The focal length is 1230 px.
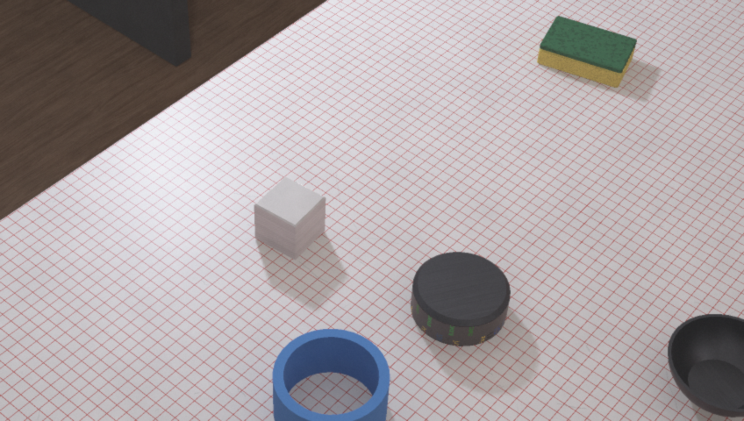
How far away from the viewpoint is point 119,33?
247.8cm

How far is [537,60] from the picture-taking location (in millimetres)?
1331

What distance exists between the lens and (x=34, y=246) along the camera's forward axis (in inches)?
43.98

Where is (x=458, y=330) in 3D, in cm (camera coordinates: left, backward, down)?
(-7.3, -103.9, 10.1)

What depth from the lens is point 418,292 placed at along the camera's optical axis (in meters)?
1.054

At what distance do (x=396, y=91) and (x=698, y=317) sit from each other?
41.3 cm

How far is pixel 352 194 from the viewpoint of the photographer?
1.182 m

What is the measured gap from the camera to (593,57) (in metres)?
1.303

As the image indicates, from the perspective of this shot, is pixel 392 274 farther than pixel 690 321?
Yes

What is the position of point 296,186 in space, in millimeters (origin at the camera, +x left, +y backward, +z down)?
(68, -1121, -22)

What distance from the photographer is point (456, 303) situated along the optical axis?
1047 mm

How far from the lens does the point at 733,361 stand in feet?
3.458

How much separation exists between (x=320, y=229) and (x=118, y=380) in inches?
9.28

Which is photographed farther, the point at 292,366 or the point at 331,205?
the point at 331,205

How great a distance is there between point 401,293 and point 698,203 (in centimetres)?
31.8

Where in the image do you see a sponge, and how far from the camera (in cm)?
[586,51], 131.0 cm

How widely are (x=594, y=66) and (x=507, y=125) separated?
0.409 ft

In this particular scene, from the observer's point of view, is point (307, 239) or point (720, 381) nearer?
point (720, 381)
